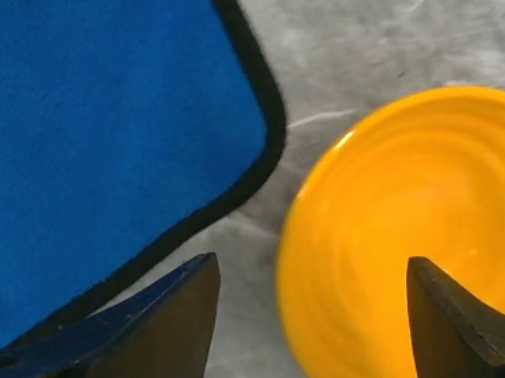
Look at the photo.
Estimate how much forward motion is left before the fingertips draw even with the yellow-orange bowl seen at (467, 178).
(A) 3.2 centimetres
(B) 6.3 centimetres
(B) 6.3 centimetres
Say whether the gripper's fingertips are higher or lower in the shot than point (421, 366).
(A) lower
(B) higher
(B) higher
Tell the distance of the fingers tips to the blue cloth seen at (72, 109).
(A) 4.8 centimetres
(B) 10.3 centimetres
(B) 10.3 centimetres
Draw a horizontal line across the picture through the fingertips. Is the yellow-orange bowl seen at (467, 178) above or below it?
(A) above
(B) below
(A) above
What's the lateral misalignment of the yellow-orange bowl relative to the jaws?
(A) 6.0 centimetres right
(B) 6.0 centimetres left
(A) 6.0 centimetres right
